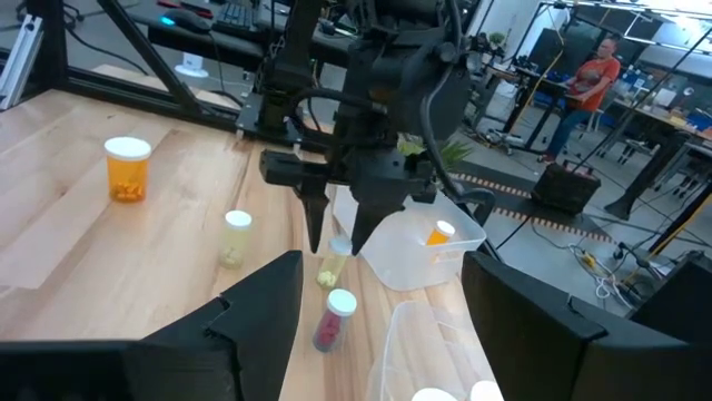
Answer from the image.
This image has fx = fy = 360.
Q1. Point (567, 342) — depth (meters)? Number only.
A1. 0.062

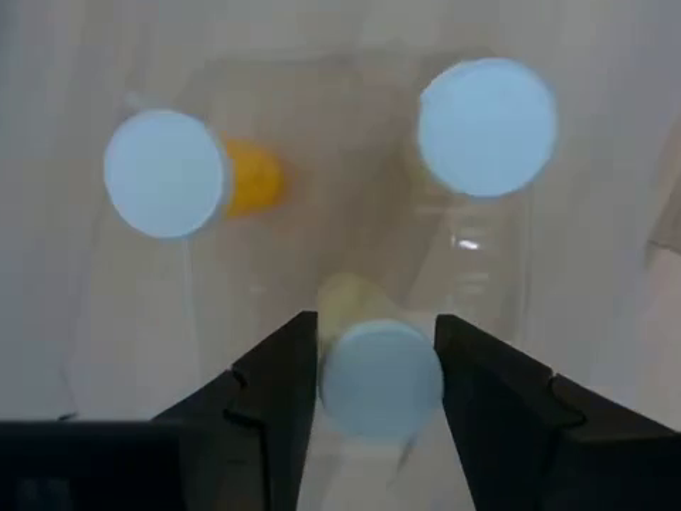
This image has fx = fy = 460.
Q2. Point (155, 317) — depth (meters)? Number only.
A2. 0.169

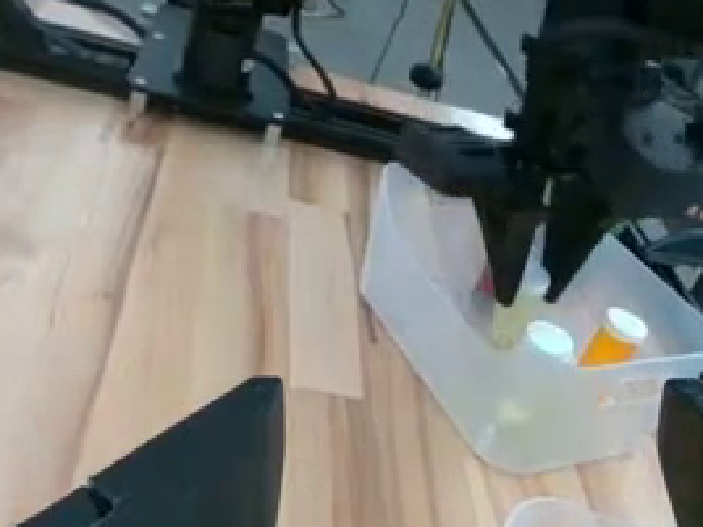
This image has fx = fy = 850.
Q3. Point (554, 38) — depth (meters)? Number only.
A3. 0.401

